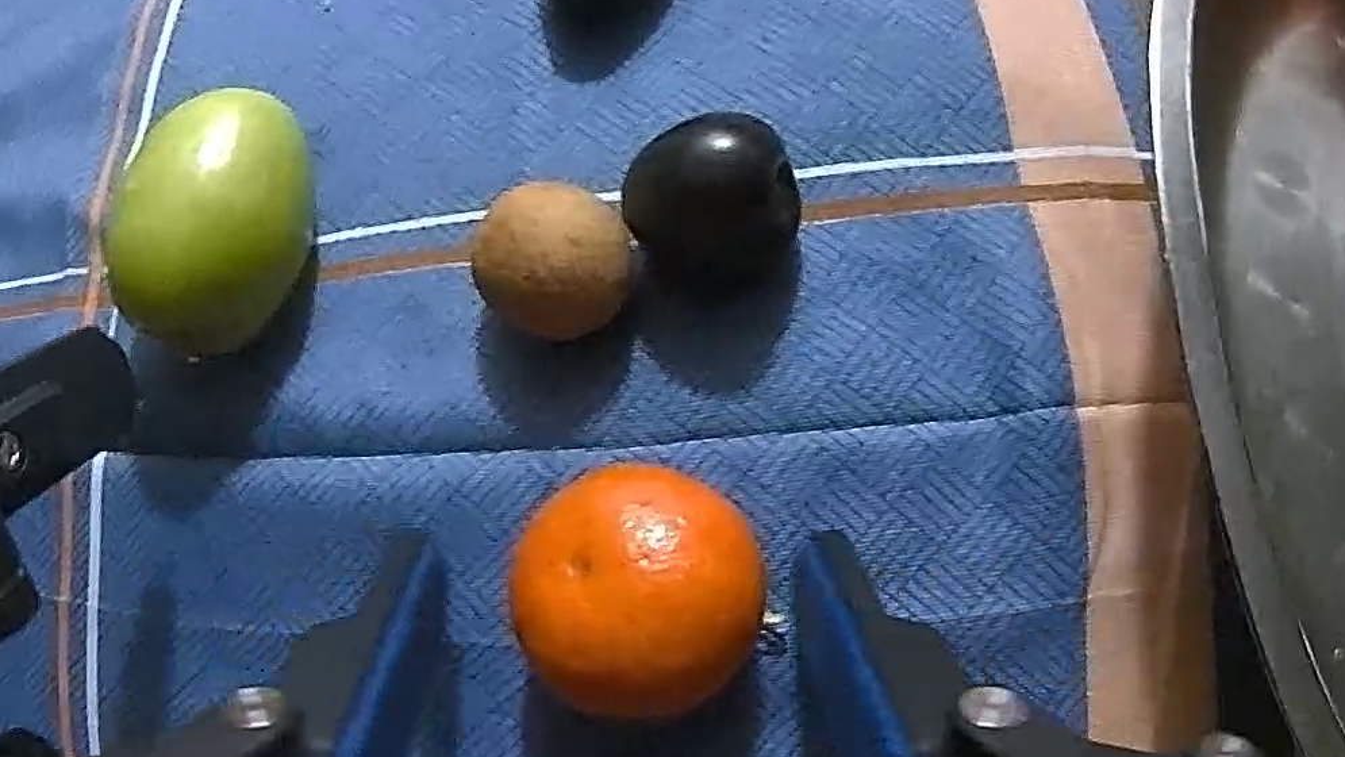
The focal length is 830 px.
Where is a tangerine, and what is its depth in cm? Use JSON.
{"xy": [634, 569], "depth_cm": 10.3}
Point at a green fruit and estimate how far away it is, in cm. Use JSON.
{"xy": [214, 204], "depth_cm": 12.9}
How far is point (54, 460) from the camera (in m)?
0.101
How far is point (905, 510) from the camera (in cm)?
12.5
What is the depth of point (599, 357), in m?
0.140
